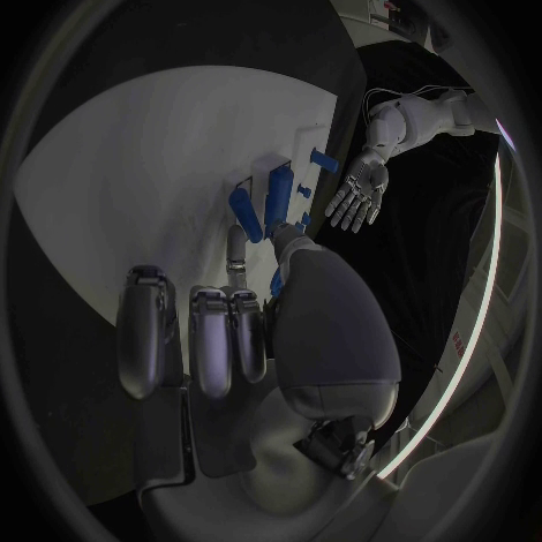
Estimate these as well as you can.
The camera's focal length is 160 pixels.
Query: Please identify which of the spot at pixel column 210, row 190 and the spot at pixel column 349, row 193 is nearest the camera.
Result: That's the spot at pixel column 210, row 190.
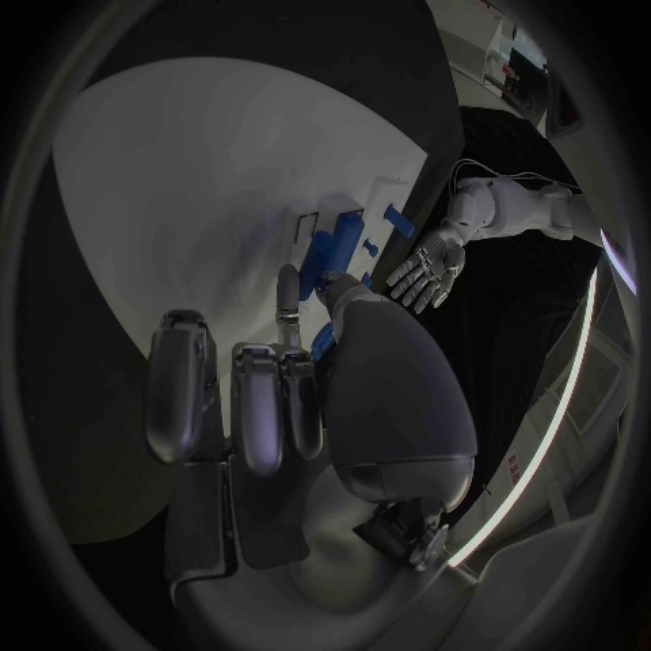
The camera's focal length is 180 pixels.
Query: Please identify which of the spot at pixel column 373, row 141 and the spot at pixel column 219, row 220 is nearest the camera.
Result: That's the spot at pixel column 219, row 220.
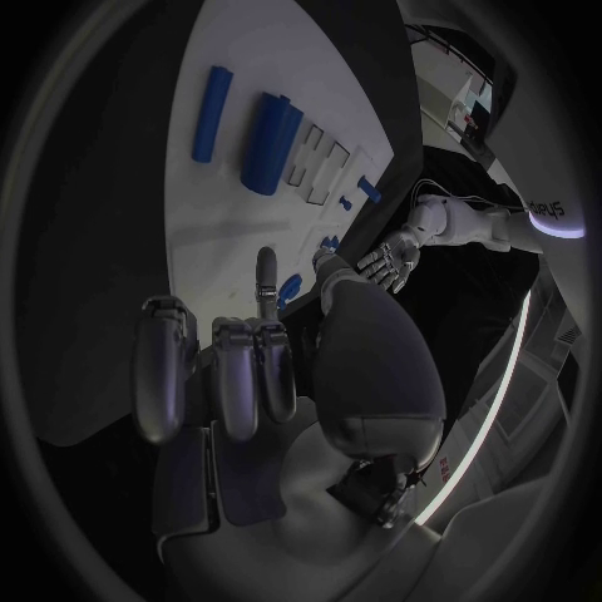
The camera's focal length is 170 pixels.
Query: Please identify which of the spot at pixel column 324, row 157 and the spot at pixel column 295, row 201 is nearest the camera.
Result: That's the spot at pixel column 324, row 157.
